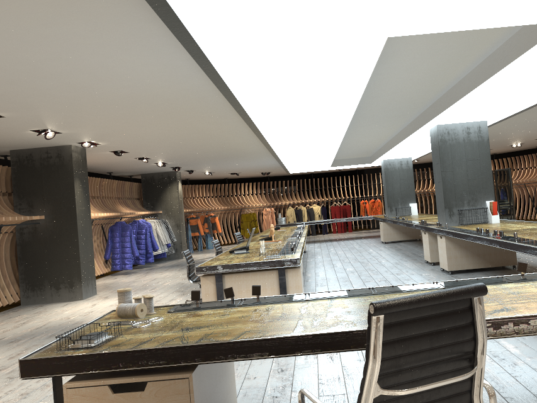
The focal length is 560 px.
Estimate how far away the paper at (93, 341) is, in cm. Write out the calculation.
Opposite edges: (70, 344), (112, 336)
True size ~ 21.0 cm
Apparent size = sqrt((112 - 70)**2 + (344 - 336)**2) = 43 px
Distance from the camera = focal length * true size / apparent size = 560 * 21.0 / 43 = 273.5 cm
